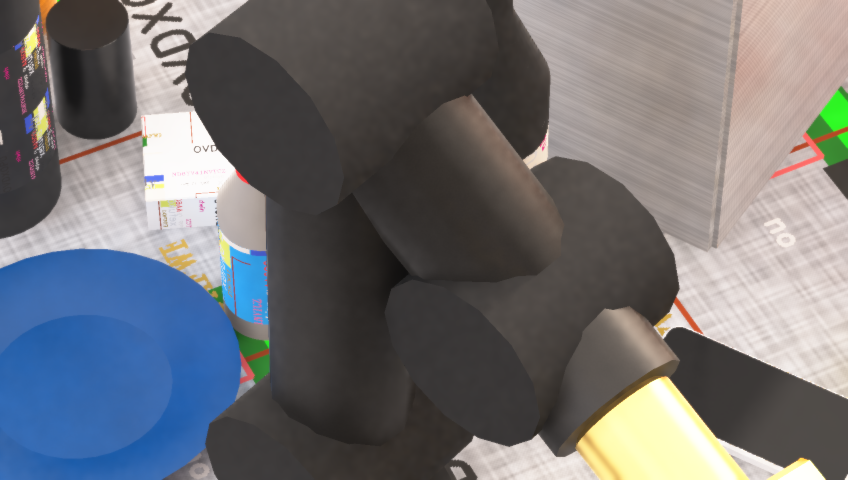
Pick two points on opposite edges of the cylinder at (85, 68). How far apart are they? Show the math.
Real size ≈ 5.1 cm
Opposite edges: (51, 72), (132, 64)
Size in pixels = √((132 − 51)² + (72 − 64)²) = 81 px
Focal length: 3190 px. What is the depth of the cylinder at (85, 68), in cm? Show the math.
Distance = focal length × real size ÷ size in pixels = 3190 × 5.1 ÷ 81 = 200.9 cm
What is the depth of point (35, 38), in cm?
186.9
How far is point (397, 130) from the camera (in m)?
1.48
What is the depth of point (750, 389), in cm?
187.0
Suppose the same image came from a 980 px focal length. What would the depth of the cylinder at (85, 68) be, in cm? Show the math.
Distance = focal length × real size ÷ size in pixels = 980 × 5.1 ÷ 81 = 61.7 cm
